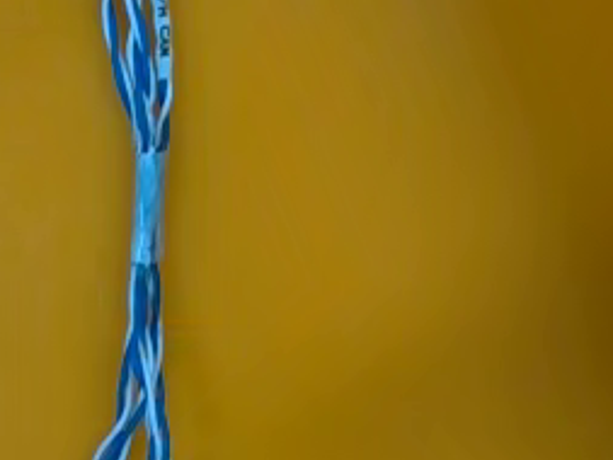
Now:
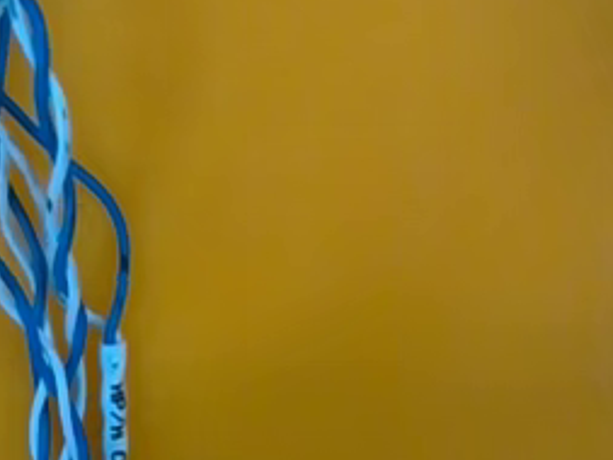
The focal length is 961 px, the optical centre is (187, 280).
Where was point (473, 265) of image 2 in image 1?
[389, 391]
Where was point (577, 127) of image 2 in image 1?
[444, 307]
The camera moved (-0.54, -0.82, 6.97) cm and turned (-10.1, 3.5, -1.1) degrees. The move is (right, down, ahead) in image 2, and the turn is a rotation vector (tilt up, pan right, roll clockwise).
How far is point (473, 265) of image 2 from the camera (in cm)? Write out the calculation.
Match in image 1: (389, 391)
Lens distortion: small
With the camera's turn undone = (389, 391) rotated by (10.1, -3.5, 1.1) degrees = (327, 224)
Shift in x = 327 - 473 = -146 px
Pixels from centre = 327 - 187 = 140 px
Depth = (focal length * move right - pixels from centre * move ahead) / shift = (961 * (-0.54) - 140 * 6.97) / (-146) = (-518.94 - 975.8) / (-146) = -1494.74 / (-146) = 10.2 cm
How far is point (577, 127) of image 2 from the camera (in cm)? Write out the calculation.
Match in image 1: (444, 307)
Lens distortion: small
With the camera's turn undone = (444, 307) rotated by (10.1, -3.5, 1.1) degrees = (385, 142)
Shift in x = 385 - 577 = -192 px
Pixels from centre = 385 - 187 = 198 px
Depth = (focal length * move right - pixels from centre * move ahead) / shift = (961 * (-0.54) - 198 * 6.97) / (-192) = (-518.94 - 1380.06) / (-192) = -1899 / (-192) = 9.9 cm
